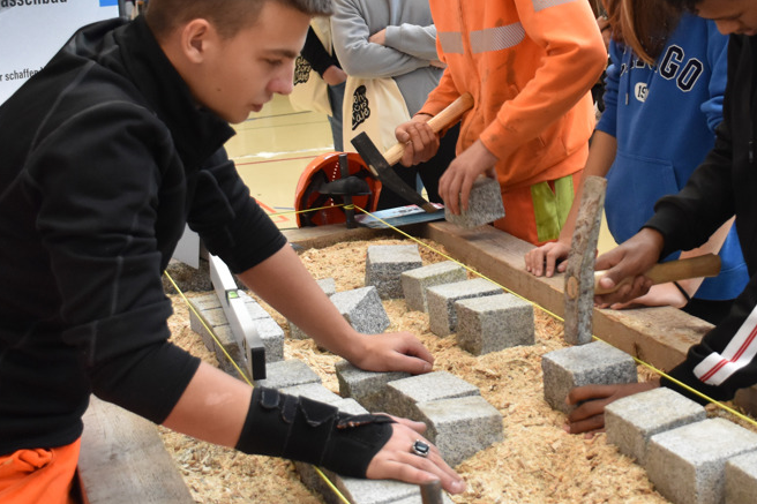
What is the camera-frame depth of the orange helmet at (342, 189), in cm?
313.3
